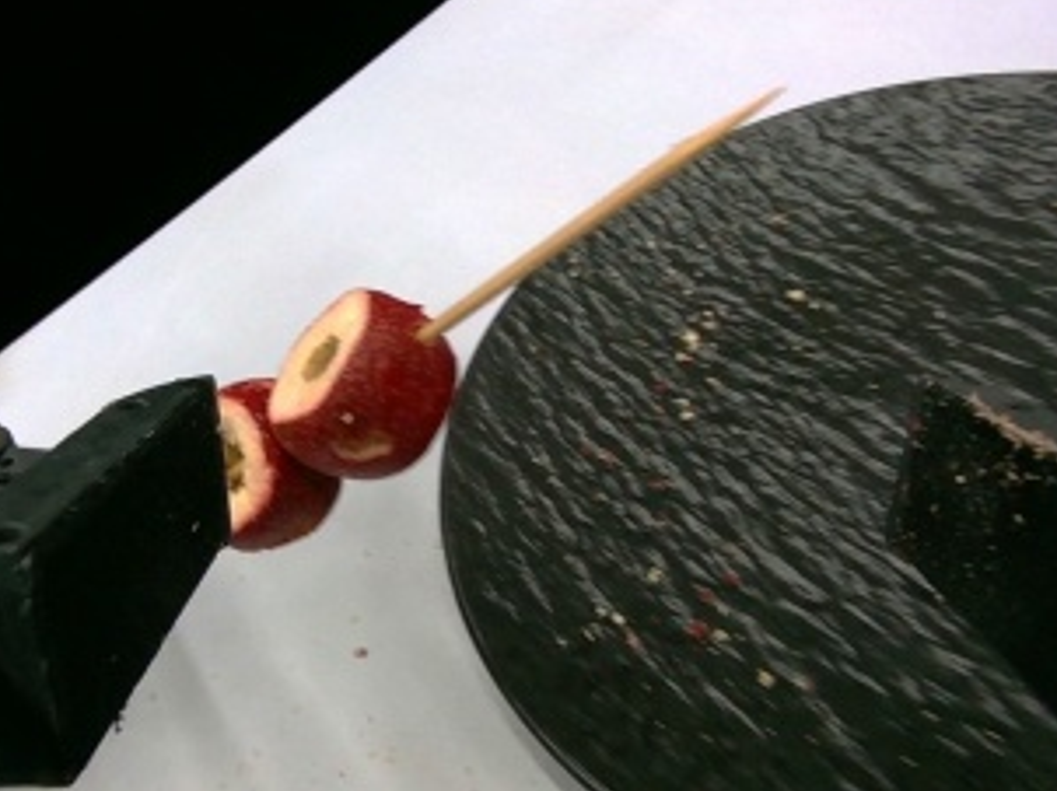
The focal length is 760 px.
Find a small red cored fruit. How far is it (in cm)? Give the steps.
Location: (362, 397)
Edge pixels: (325, 469), (408, 303)
Span in pixels = √((408 - 325)² + (469 - 303)²) = 186 px
Real span ≈ 3.0 cm
Depth = focal length · real span / span in pixels = 760 · 3.0 / 186 = 12.3 cm
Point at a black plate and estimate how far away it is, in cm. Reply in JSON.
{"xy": [894, 243], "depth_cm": 19.7}
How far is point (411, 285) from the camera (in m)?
0.31
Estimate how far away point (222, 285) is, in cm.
38.0
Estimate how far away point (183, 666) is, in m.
0.23
